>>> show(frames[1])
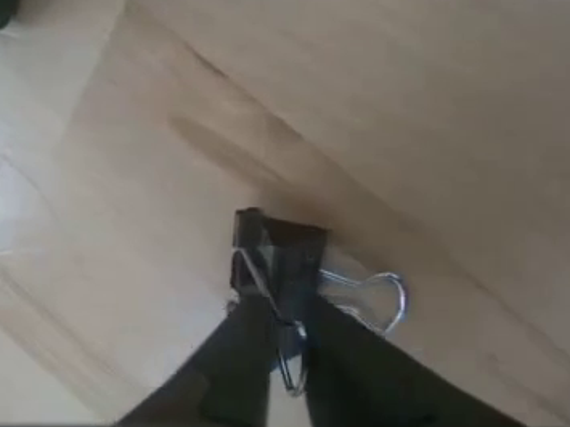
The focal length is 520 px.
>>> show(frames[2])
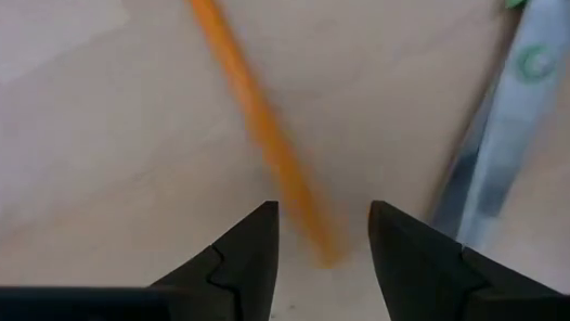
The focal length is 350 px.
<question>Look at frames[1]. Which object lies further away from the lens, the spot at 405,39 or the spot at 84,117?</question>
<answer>The spot at 84,117.</answer>
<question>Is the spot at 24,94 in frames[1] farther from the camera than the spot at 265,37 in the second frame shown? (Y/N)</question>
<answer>Y.</answer>
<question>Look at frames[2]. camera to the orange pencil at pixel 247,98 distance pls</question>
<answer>About 11.1 cm.</answer>
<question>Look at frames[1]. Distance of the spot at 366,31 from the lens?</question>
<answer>About 10.2 cm.</answer>
